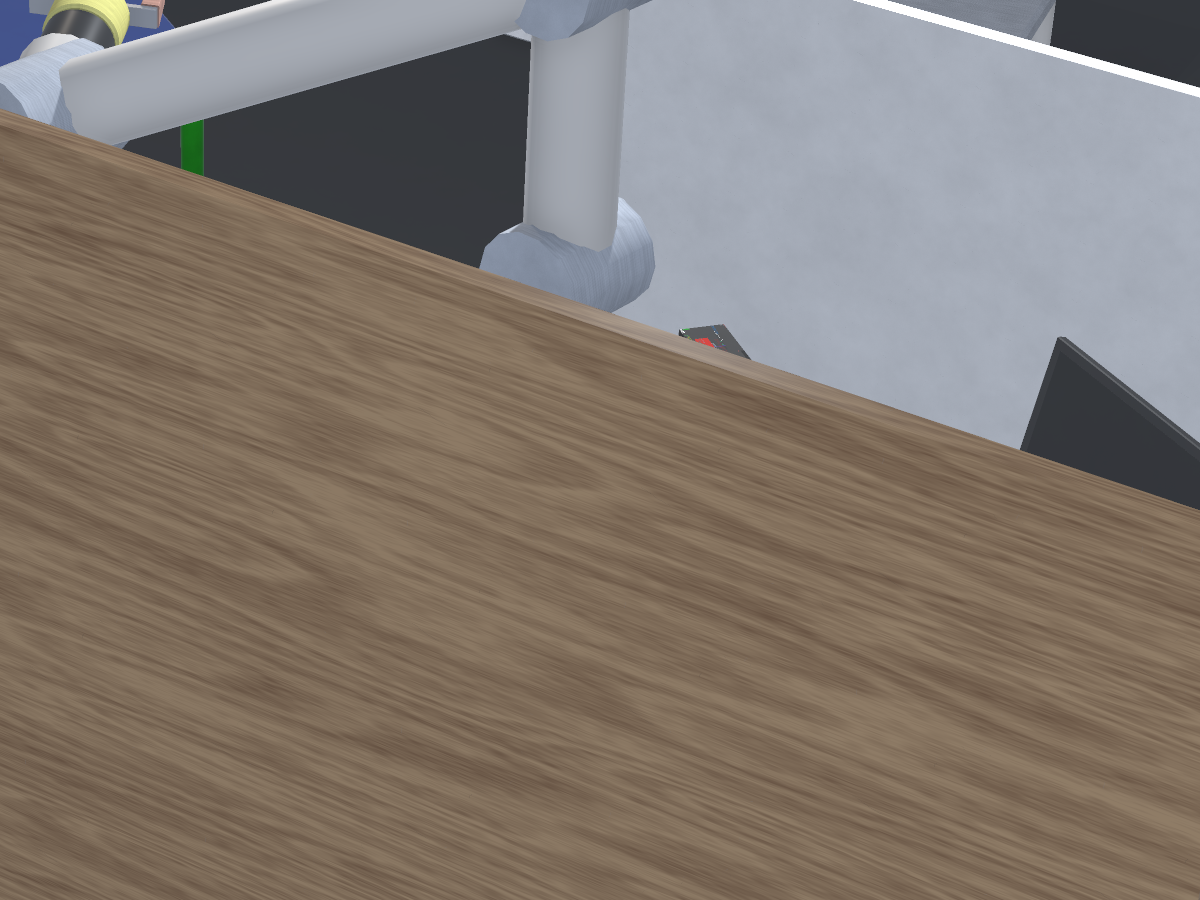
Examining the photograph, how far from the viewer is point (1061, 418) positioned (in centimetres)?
279.7

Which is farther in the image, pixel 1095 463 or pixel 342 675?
pixel 1095 463

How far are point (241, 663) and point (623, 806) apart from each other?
0.310 metres

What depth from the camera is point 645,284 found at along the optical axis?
2918 millimetres

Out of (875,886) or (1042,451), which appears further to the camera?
(1042,451)

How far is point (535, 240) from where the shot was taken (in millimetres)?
2835

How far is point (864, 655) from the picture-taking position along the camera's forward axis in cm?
208.6

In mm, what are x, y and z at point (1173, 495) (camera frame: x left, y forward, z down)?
(-450, 2681, 36)

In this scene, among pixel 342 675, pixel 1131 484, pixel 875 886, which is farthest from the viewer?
pixel 1131 484

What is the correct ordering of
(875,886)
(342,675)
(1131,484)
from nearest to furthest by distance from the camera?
(875,886), (342,675), (1131,484)

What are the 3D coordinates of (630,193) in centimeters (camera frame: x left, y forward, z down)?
(-3.1, 348.3, -26.2)

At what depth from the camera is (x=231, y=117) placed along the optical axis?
16.644 ft

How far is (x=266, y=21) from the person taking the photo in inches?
109.78

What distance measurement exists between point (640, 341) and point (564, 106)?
743 millimetres

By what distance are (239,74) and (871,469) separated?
950 millimetres

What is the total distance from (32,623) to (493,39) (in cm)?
300.3

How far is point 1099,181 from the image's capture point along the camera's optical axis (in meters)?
3.191

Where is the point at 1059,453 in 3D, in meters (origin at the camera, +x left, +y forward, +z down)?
(-0.377, 2.799, 0.003)

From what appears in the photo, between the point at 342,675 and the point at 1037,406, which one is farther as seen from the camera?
the point at 1037,406

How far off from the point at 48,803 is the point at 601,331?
70.9 centimetres

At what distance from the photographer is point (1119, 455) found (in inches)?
107.70

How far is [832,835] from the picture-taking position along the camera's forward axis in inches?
85.08

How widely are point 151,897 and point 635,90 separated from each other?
3.888 feet
